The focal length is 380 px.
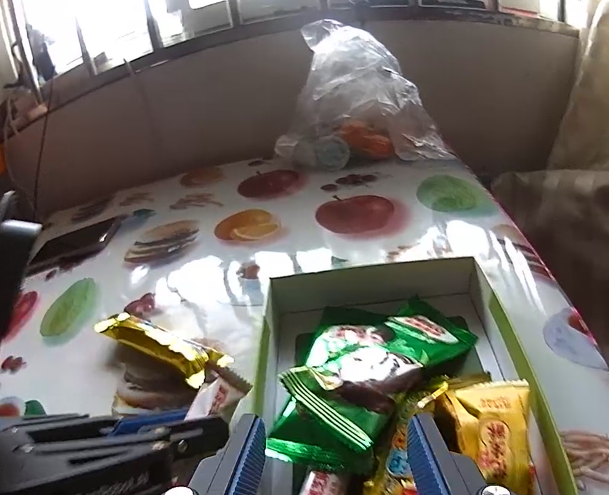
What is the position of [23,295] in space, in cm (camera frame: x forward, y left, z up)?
(40.6, 38.0, -4.2)

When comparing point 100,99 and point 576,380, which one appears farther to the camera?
point 100,99

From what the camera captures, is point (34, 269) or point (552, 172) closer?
point (34, 269)

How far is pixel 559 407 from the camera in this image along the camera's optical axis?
17.1 centimetres

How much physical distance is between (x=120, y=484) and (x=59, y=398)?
0.727 feet

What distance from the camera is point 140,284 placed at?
358 mm

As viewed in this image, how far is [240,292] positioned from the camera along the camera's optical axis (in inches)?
12.44

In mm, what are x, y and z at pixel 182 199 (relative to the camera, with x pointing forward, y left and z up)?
(517, 171, 73)

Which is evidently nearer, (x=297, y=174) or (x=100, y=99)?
(x=297, y=174)

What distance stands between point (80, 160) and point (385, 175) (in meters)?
0.549

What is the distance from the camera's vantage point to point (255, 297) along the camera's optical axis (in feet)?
1.008

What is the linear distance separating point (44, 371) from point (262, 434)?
29.2 centimetres

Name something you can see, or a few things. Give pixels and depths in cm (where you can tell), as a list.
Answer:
- green-edged box (273, 300): 26.4 cm
- yellow packet (495, 436): 13.0 cm
- crumpled clear plastic bag (353, 85)
- dark phone (73, 242): 47.3 cm

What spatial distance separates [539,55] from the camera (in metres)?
0.504

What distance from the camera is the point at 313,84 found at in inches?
17.93

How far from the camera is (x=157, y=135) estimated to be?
2.002 ft

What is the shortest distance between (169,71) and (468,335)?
59.4 cm

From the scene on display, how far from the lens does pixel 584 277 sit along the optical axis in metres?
0.446
